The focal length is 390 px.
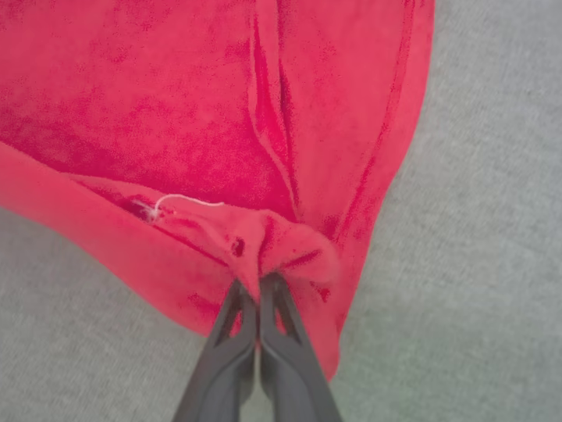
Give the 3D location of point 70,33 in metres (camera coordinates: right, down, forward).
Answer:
(-0.118, -0.100, 0.207)

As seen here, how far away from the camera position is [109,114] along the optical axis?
0.193m

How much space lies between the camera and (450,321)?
0.168 meters

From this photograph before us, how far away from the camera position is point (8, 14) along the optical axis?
211 mm

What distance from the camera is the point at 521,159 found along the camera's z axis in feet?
0.635

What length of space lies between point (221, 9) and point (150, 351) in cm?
18.1

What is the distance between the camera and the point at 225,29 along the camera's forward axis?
207mm

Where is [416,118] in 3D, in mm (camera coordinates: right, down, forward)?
(67, -45, 196)

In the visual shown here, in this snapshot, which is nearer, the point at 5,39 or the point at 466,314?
the point at 466,314

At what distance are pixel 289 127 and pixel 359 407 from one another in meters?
0.126

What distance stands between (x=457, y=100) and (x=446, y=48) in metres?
0.035

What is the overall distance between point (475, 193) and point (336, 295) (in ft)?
0.273

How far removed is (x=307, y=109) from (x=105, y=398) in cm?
16.2

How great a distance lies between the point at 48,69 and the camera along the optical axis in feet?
0.661

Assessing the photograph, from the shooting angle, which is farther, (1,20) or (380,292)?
(1,20)

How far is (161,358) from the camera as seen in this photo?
167 millimetres

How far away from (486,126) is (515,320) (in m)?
0.094

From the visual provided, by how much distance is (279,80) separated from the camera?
0.616 feet

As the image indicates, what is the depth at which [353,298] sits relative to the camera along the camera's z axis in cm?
17.1

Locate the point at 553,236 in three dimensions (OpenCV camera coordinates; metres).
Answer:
(0.123, 0.012, 0.181)

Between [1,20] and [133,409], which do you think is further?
[1,20]
